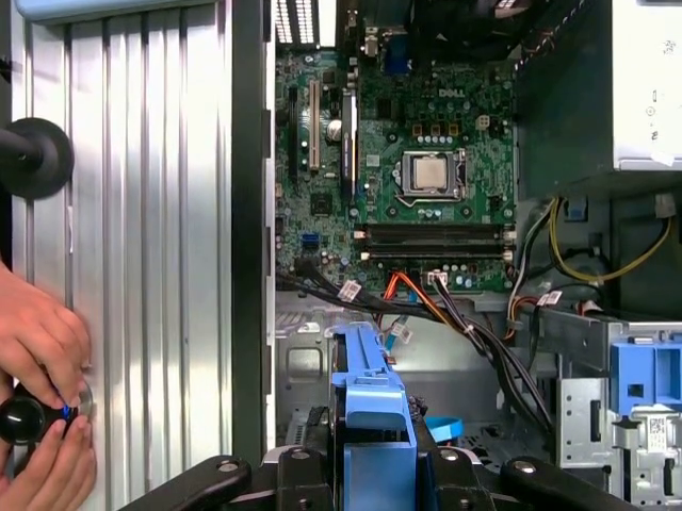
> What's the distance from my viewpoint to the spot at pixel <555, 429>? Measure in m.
0.312m.
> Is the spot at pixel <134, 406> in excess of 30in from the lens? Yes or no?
No.
